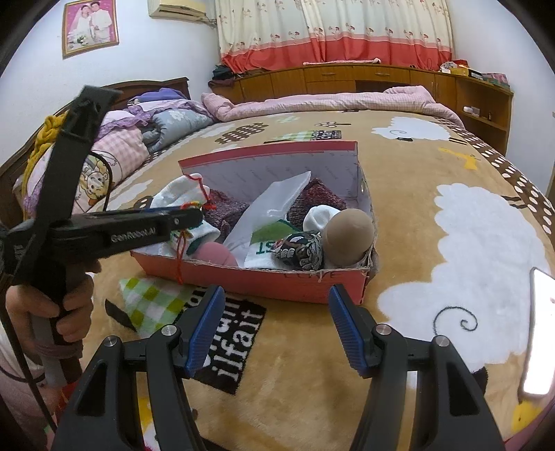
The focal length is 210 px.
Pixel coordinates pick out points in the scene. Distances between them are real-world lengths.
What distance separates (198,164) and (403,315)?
0.33 metres

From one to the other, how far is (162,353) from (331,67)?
2.43 metres

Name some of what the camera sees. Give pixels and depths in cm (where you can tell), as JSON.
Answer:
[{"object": "red cord", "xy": [179, 258]}, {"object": "patterned ball", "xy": [302, 250], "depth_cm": 15.9}, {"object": "brown ball", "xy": [349, 238], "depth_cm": 14.6}, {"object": "tan patterned blanket", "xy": [399, 215], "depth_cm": 24.5}, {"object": "phone", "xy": [539, 330]}]

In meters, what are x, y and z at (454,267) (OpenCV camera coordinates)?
(0.187, 0.037, 0.166)

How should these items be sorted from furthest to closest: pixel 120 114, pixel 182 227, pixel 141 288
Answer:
pixel 120 114
pixel 141 288
pixel 182 227

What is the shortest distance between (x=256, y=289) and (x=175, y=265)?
89 mm

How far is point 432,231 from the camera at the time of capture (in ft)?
0.69

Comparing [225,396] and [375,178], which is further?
[375,178]

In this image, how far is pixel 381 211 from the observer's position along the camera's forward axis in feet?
0.85

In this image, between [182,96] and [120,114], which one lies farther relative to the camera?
[182,96]

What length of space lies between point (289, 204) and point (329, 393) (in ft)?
0.53

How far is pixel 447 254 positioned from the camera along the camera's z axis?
0.18 metres

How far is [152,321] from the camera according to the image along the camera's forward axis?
0.19m

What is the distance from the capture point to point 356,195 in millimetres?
277

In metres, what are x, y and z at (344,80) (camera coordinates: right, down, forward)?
(0.683, -1.573, 1.710)

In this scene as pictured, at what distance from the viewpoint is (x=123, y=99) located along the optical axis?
1.12 m

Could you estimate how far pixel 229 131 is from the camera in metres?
0.89

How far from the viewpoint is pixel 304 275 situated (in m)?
0.15
